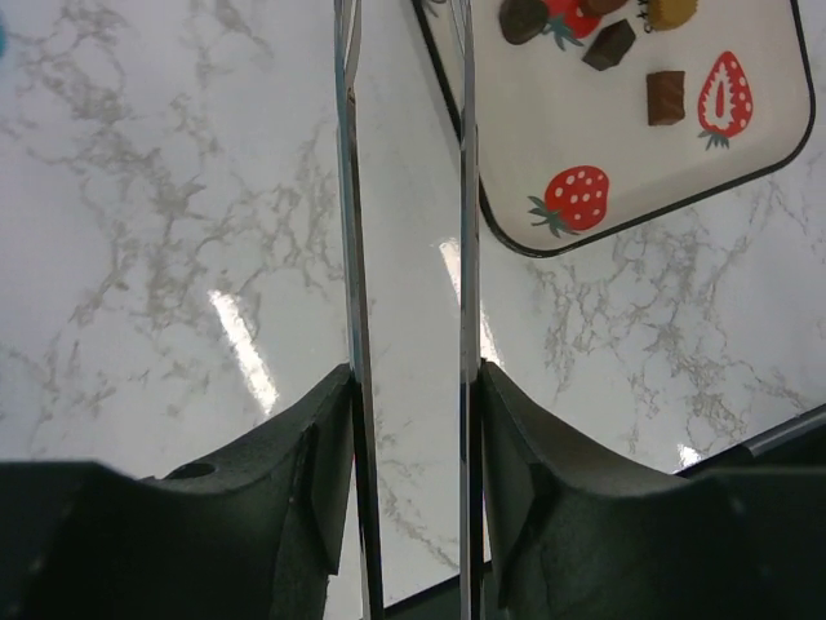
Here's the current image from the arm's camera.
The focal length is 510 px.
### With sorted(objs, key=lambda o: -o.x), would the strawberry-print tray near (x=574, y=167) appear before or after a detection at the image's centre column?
Before.

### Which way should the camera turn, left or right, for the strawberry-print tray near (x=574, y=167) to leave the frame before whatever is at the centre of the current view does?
Left.

